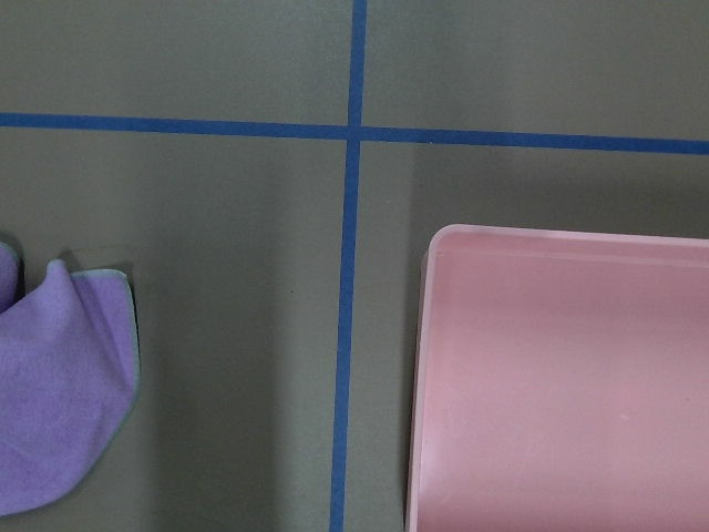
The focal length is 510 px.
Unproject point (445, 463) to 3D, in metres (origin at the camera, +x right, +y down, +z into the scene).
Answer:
(0.065, 0.144, 0.371)

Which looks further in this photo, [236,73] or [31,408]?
[236,73]

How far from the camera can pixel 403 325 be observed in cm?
37.2

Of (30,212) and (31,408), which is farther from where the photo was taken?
(30,212)

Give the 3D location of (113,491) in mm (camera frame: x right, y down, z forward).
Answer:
(-178, 167, 376)

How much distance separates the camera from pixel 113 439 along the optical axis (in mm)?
375

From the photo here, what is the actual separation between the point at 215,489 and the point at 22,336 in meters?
0.169

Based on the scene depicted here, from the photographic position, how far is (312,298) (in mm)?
373

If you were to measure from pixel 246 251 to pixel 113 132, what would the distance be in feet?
0.425

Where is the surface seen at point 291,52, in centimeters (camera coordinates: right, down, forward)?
(-4.6, -15.3, 37.1)

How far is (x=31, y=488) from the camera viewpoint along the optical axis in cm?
36.5

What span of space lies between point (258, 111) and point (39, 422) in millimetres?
257

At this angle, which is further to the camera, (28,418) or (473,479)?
(473,479)

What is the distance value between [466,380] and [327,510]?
5.49 inches

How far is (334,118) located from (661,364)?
0.971 ft

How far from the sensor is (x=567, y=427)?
370 mm

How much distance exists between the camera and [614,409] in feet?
1.211

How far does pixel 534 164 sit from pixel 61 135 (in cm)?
34.5

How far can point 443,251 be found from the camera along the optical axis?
369mm

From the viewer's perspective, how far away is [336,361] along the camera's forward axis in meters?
0.373

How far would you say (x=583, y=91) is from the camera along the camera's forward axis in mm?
369
